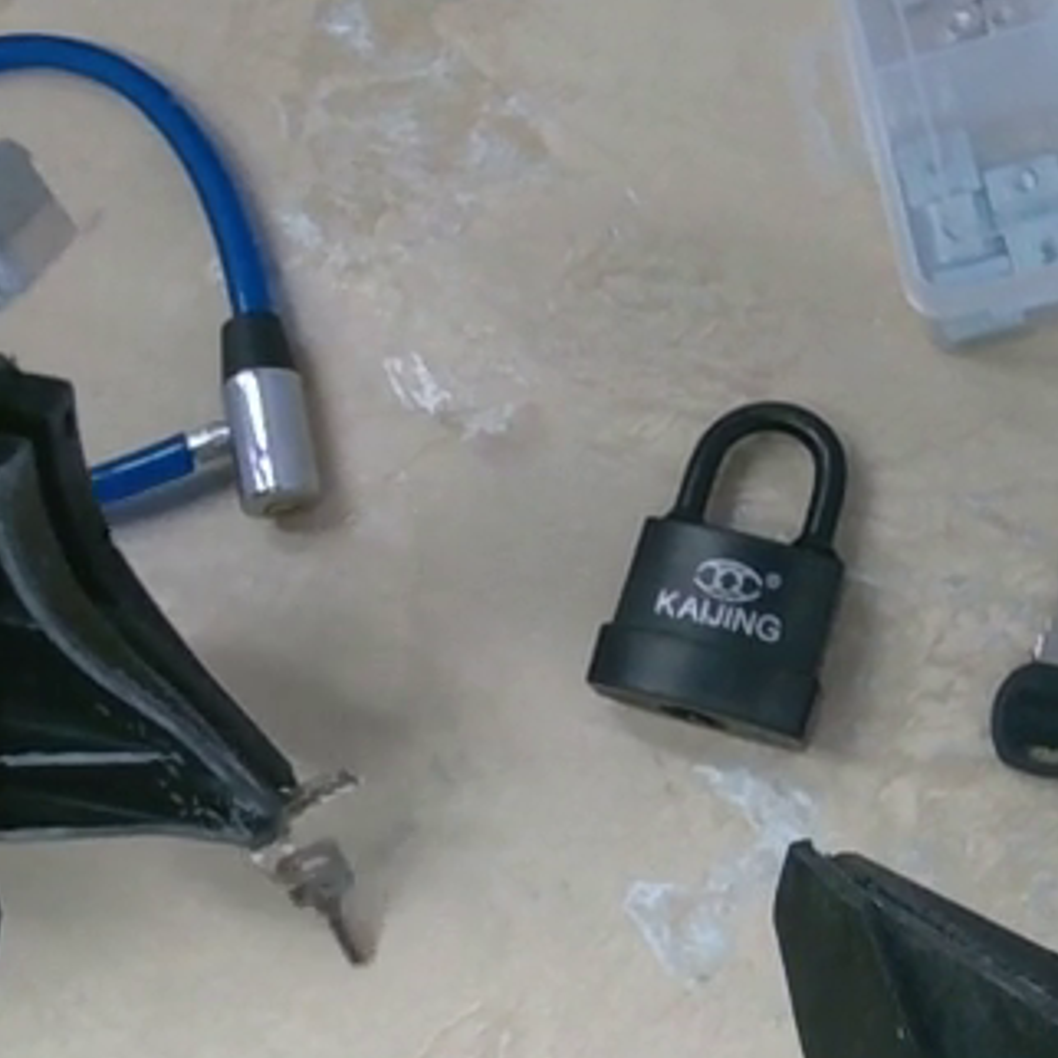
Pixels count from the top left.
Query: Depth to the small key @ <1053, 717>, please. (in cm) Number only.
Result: 34.6
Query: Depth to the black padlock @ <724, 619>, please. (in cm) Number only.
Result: 35.7
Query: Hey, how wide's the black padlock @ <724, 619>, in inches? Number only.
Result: 2.0
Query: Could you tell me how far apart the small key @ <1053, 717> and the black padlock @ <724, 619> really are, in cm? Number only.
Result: 8.2
